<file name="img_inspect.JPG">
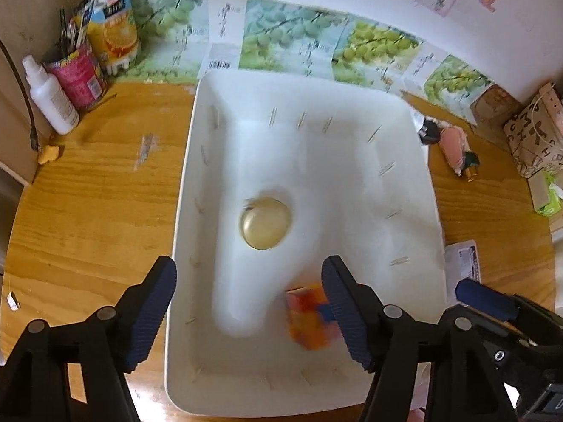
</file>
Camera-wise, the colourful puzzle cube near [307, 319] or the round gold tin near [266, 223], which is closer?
The colourful puzzle cube
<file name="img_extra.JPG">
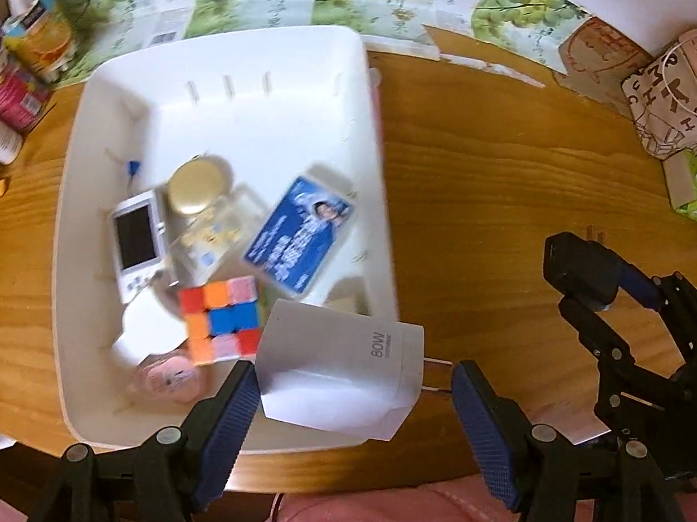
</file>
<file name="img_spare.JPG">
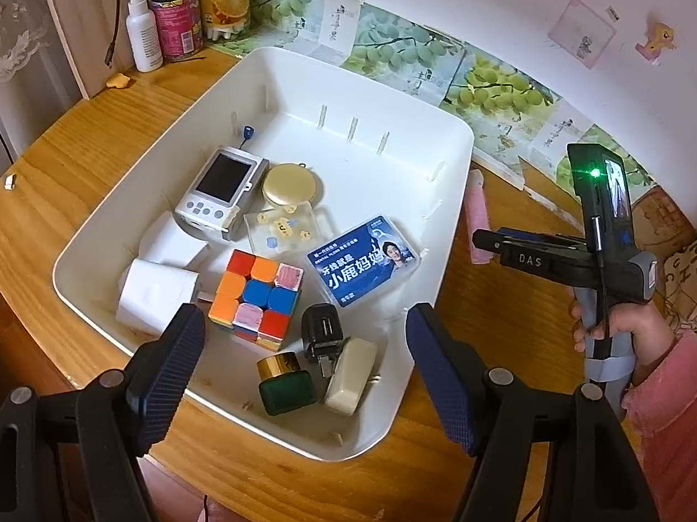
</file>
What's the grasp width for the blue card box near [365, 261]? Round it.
Approx. 2 in
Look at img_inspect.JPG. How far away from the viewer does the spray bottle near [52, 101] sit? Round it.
Approx. 10 in
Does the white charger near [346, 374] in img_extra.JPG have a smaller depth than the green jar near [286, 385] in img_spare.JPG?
Yes
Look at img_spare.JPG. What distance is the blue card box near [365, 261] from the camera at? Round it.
Approx. 11 in
